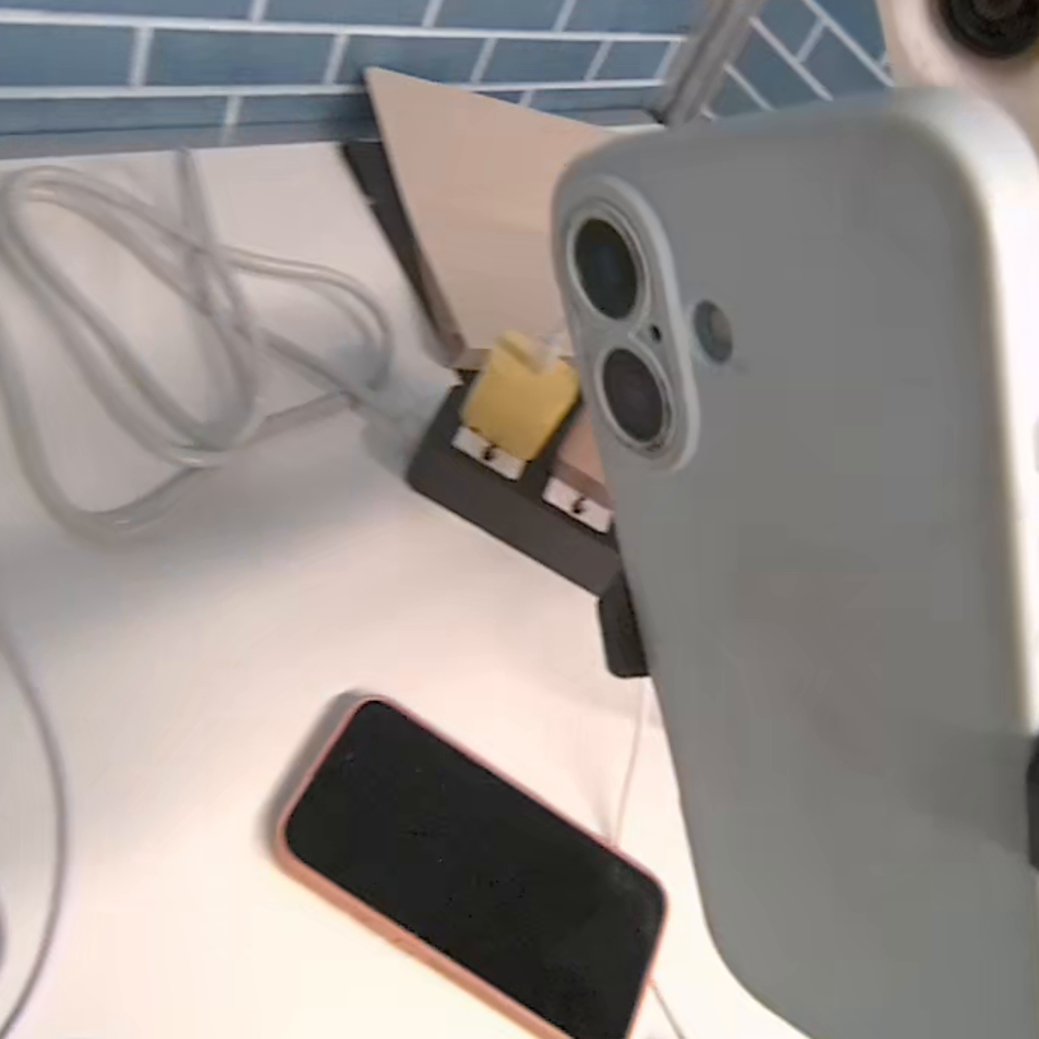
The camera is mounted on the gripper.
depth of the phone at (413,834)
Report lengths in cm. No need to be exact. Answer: 38 cm
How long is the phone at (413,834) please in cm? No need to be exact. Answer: 15 cm
